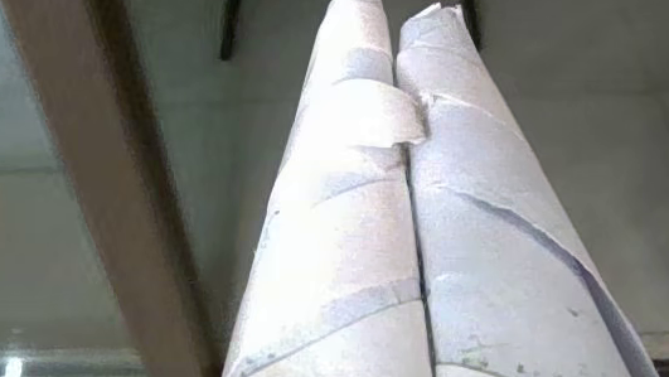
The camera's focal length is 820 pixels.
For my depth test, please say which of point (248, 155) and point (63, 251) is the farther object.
Point (248, 155).

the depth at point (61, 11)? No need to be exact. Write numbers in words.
Sixty-nine centimetres.

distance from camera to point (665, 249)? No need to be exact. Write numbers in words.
One hundred forty-eight centimetres.

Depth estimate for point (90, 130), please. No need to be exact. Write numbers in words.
Eighty centimetres.

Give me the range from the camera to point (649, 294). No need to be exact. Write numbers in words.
One hundred forty-three centimetres.

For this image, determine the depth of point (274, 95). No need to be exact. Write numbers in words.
One hundred eighty centimetres.

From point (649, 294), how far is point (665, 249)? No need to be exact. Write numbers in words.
Ten centimetres.

